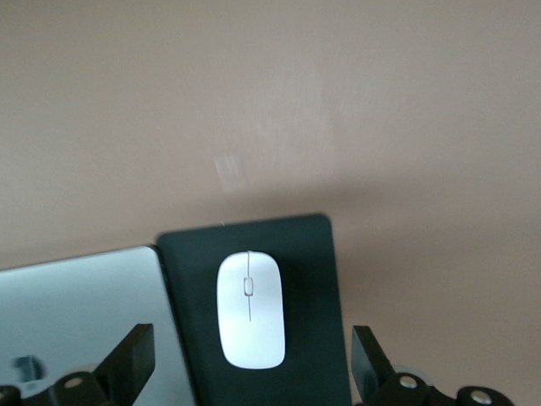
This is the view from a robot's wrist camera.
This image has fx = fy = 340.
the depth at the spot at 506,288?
Somewhere near 28.8 cm.
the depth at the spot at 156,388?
Somewhere near 31.7 cm.
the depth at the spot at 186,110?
Somewhere near 28.6 cm.
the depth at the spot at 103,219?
Somewhere near 30.8 cm.
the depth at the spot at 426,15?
Somewhere near 25.9 cm.
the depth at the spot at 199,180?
Somewhere near 29.5 cm.
